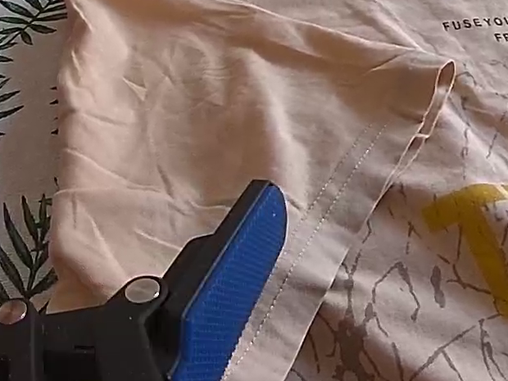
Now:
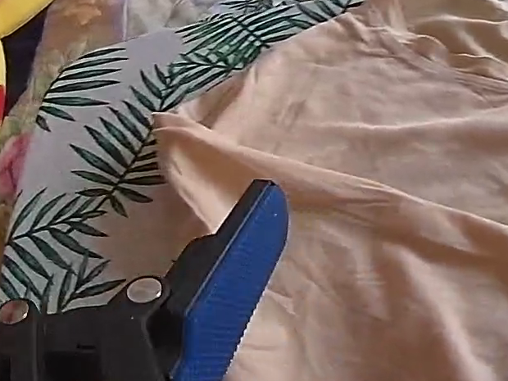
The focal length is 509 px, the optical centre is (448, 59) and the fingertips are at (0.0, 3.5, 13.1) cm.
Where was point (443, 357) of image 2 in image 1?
[261, 131]
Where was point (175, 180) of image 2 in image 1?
out of view
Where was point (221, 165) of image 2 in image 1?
out of view
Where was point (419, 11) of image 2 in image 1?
out of view
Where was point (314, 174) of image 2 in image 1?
out of view
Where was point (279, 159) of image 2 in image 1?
out of view
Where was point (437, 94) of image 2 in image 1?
out of view
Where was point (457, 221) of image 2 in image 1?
[303, 30]
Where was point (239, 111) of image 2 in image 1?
out of view
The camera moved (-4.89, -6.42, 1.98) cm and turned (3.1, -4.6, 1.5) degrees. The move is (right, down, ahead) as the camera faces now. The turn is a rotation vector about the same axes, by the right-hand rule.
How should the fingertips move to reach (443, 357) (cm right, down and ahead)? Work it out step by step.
Same point in image 1: (261, 131)
Lens distortion: too large to triangulate
Depth ~ 15.3 cm
Right of the camera ~ -0.2 cm
Down from the camera ~ 10.2 cm
Offset = (right, down, depth) - fingertips = (-0.2, 10.2, 15.3) - (0.0, 3.5, 13.1) = (-0.2, 6.7, 2.2) cm
Would the fingertips close on that exact spot? no
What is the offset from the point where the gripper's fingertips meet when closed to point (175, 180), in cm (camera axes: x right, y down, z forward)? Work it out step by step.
Same point in image 1: out of view, so can't triangulate
Depth ~ 18.1 cm
Right of the camera ~ -11.1 cm
Down from the camera ~ 4.9 cm
Offset = (right, down, depth) - fingertips = (-11.1, 4.9, 18.1) - (0.0, 3.5, 13.1) = (-11.1, 1.4, 5.0) cm
Would the fingertips close on that exact spot? no
